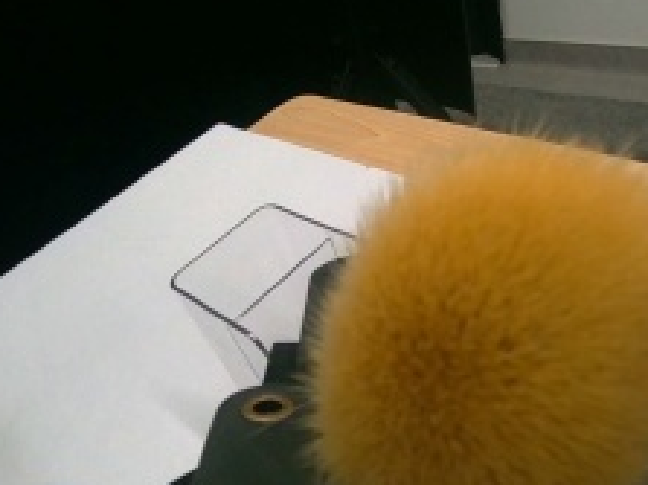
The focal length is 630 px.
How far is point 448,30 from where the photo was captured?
1423mm

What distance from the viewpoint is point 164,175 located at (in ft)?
1.894

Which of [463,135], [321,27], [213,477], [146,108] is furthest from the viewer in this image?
[321,27]

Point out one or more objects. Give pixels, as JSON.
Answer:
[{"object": "clear box", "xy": [257, 259]}]

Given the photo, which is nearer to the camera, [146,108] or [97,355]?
[97,355]

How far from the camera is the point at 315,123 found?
0.617 meters

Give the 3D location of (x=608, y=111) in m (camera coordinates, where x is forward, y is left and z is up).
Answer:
(1.642, -0.753, 0.344)

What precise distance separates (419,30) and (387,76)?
0.407 ft

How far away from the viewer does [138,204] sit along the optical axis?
1.804ft

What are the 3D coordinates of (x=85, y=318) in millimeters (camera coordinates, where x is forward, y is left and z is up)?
(448, 166, -53)

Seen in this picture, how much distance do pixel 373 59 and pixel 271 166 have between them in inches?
39.45

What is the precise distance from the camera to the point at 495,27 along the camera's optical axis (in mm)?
1980

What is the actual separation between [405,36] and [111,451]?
4.176ft

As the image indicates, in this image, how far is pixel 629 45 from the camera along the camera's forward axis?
1.758 meters

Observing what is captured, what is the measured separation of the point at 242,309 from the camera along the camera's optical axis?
293mm

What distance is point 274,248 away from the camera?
300 millimetres

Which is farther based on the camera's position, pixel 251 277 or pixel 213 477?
pixel 251 277

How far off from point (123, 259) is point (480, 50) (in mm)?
1806
